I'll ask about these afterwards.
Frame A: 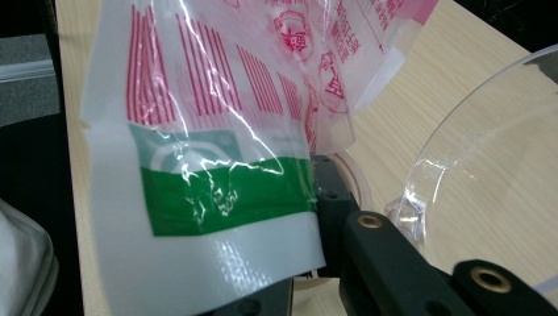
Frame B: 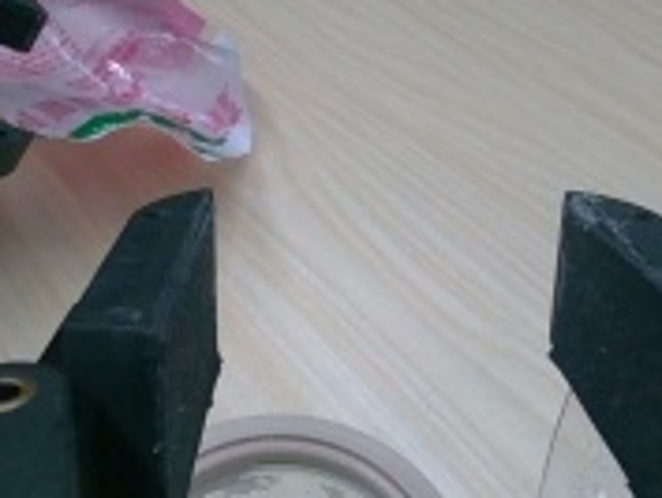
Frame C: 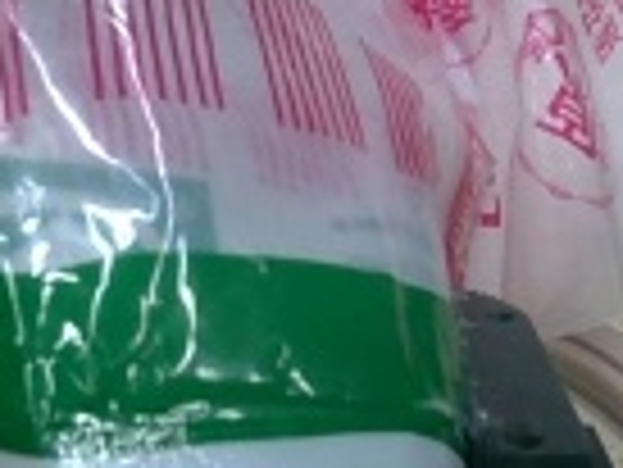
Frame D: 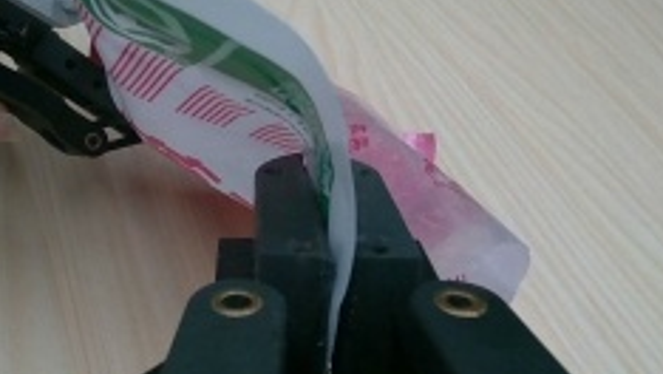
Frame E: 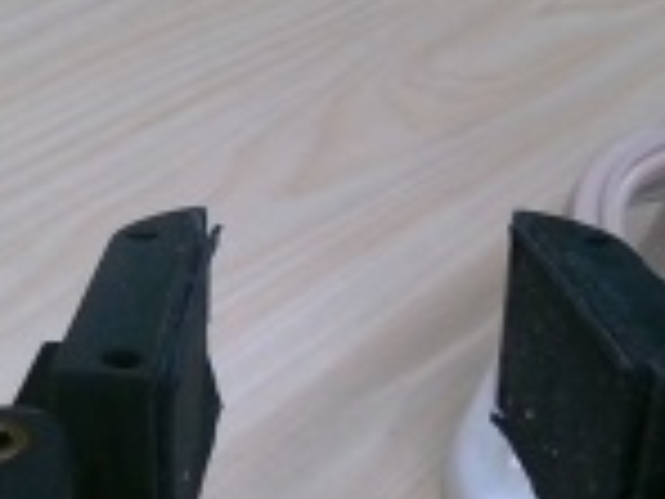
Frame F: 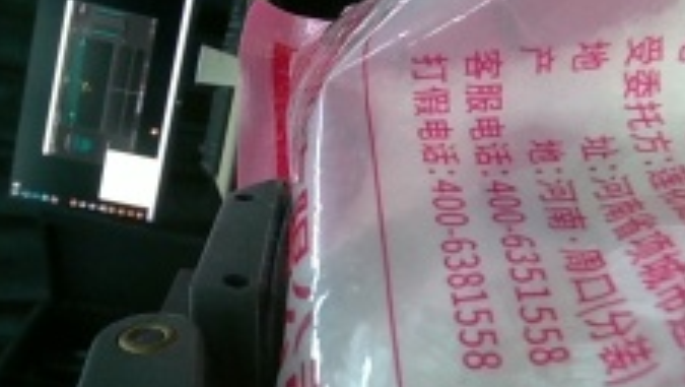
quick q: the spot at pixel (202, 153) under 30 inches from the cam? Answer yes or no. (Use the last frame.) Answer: No
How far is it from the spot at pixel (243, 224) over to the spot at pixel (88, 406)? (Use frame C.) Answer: About 0.7 inches, straight-line.
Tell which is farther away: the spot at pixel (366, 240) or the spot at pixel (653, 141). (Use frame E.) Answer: The spot at pixel (366, 240) is the farther one.
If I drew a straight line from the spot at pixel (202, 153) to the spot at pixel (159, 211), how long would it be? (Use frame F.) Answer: It's about 7.8 inches.
